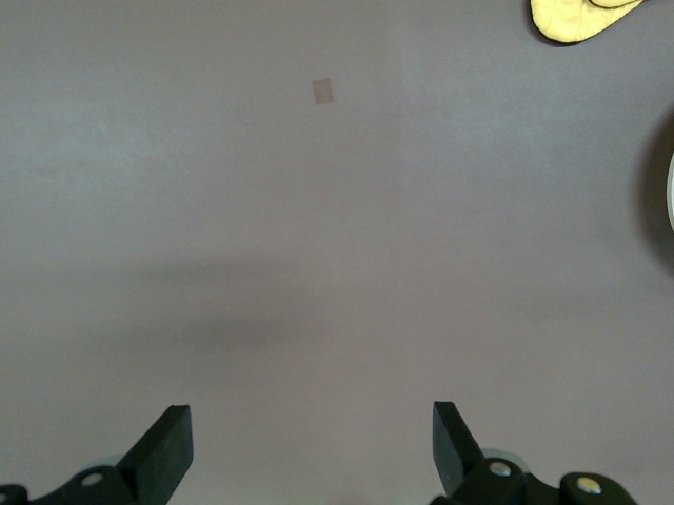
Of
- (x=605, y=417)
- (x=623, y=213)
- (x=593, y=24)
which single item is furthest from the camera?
(x=605, y=417)

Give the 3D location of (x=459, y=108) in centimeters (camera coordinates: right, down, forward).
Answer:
(15.2, -18.9, 51.8)

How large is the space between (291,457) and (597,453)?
456 mm

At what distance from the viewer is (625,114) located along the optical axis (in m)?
0.512

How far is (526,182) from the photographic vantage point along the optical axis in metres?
0.532

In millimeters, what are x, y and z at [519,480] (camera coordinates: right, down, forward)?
(44, 55, 99)

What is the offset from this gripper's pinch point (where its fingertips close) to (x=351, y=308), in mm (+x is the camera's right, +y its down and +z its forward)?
(26, 10, 406)

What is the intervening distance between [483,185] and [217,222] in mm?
359

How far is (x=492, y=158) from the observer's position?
1.731ft

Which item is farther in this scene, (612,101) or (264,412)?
(264,412)

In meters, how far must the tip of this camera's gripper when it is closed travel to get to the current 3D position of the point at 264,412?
0.483

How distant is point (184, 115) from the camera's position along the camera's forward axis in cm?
53.1

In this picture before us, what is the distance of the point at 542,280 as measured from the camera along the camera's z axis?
0.554 meters

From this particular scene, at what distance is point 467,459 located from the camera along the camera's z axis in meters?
0.113

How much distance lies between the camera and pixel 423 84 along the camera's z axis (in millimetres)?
514

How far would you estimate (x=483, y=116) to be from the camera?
0.519m

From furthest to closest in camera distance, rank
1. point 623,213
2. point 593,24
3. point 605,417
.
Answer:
1. point 605,417
2. point 623,213
3. point 593,24

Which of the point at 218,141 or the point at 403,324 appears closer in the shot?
the point at 218,141

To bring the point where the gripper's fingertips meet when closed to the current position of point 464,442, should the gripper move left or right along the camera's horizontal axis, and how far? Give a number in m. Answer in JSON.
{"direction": "right", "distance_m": 0.047}

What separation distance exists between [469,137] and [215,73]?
336 millimetres

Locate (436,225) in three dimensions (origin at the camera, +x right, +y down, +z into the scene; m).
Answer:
(0.128, -0.042, 0.545)

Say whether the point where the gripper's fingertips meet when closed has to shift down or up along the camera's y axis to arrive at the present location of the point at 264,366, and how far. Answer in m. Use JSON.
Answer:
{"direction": "down", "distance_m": 0.097}

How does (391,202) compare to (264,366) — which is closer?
(391,202)

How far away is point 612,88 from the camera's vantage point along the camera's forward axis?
507 millimetres

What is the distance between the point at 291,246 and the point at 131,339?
275 mm

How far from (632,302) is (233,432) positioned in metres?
0.601

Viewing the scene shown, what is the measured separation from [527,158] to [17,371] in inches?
31.08
